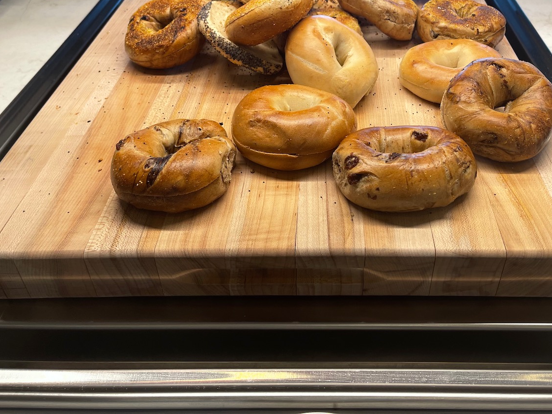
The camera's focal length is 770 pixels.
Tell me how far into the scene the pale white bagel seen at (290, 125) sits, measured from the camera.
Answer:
Somewhere near 64.3 centimetres.
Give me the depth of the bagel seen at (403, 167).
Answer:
It's roughly 60.2 centimetres from the lens.
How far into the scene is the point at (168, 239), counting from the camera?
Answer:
59.3 centimetres, roughly.
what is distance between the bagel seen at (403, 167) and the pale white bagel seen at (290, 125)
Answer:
I'd say 10.5 centimetres.
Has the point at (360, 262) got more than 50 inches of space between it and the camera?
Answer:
no
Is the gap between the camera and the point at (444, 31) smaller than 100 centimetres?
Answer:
yes
